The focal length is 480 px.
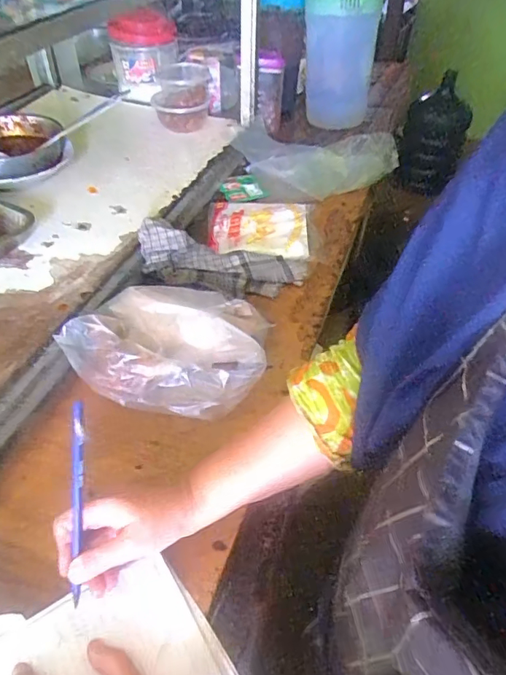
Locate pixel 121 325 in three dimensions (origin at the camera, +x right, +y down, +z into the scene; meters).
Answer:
(-0.150, -0.014, 0.552)

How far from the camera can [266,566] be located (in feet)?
1.720

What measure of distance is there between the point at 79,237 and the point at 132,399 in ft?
0.968

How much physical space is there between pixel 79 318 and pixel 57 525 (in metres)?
0.228

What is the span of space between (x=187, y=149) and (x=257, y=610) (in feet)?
2.547

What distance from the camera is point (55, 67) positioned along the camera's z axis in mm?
1002

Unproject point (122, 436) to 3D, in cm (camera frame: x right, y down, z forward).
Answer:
(-14.0, 10.6, 51.8)

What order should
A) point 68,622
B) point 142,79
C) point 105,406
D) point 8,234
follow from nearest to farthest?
1. point 68,622
2. point 105,406
3. point 8,234
4. point 142,79

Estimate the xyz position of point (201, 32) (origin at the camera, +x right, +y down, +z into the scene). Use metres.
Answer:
(-0.117, -0.693, 1.096)

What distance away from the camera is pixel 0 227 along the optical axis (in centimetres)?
65.9

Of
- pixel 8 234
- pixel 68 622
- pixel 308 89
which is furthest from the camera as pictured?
pixel 308 89

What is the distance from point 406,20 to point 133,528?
2.270 meters

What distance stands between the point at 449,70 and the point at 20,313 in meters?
1.965

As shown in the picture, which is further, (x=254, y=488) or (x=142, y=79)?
(x=142, y=79)

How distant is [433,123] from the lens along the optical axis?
6.413 feet

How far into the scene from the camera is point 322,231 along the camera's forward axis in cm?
77.4

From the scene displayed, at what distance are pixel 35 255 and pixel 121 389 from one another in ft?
0.894

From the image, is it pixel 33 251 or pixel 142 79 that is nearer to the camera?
pixel 33 251

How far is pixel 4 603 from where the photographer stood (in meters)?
0.396

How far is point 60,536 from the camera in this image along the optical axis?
38.4 centimetres

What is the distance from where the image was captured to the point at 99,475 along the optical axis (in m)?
0.484

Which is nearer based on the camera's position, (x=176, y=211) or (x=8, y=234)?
(x=8, y=234)

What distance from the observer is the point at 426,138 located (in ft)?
6.366
